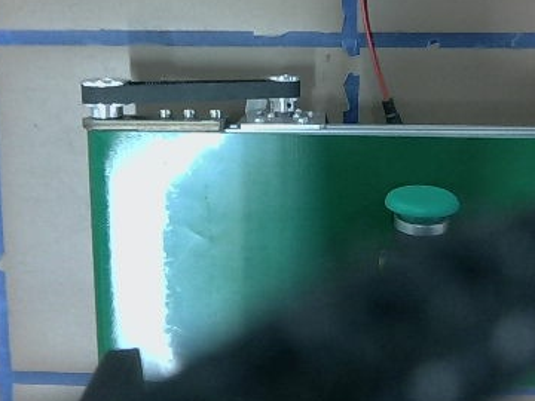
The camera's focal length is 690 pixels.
### How far is the green button in front of your fingers, counting only the direction they point, in inches? Tell me briefly.
Approx. 8.3 inches.

### Does the ray from the fingers go within 1 inch of the green button? Reply YES or NO.
NO

